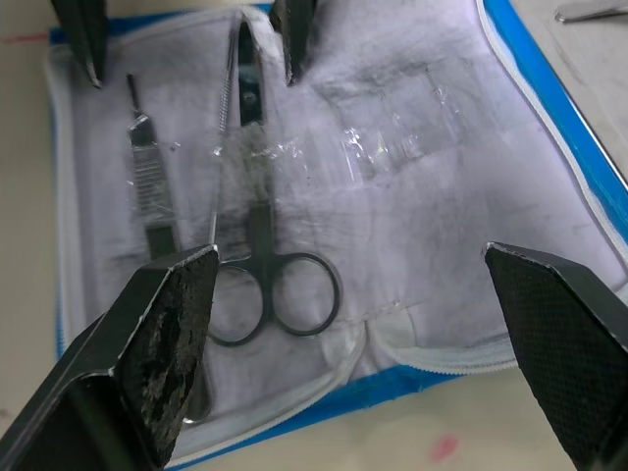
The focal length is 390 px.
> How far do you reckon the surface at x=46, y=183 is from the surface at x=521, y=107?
180mm.
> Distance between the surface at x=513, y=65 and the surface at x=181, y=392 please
173mm.
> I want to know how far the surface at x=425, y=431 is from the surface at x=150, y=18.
186mm.
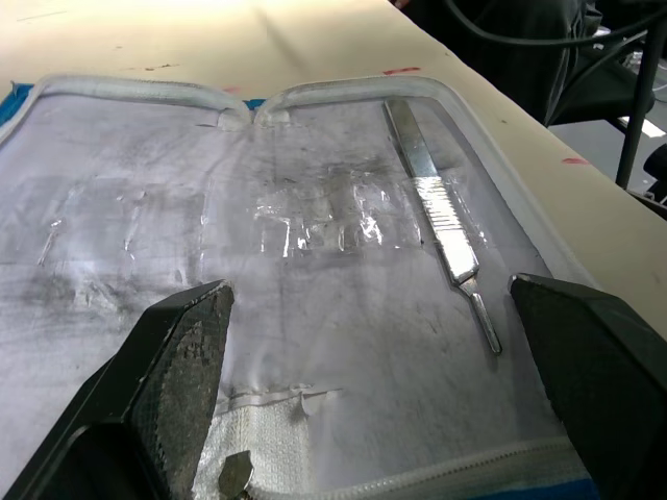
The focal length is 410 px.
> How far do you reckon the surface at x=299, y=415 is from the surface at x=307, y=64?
182mm.
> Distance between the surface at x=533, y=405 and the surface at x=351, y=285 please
47mm.
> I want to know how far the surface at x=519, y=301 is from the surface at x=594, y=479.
40mm.
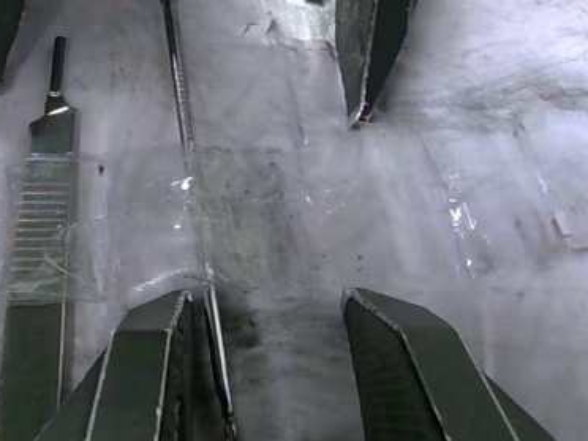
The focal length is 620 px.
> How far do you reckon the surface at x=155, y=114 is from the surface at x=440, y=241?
60mm.
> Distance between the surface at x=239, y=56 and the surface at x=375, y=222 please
49mm.
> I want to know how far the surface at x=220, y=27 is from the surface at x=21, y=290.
75mm.
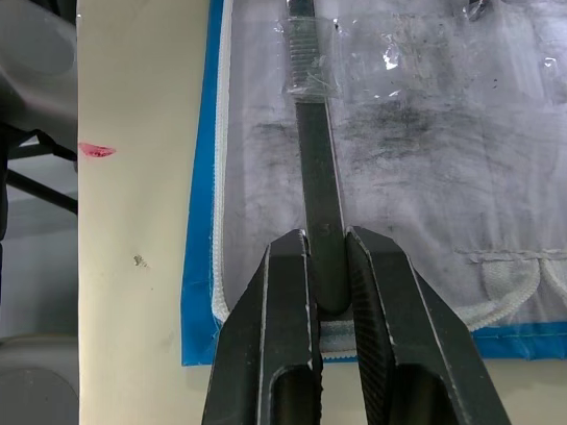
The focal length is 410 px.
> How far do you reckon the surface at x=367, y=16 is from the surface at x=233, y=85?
49mm.
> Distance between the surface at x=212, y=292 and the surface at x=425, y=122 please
74mm.
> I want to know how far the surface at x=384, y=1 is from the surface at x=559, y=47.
55mm.
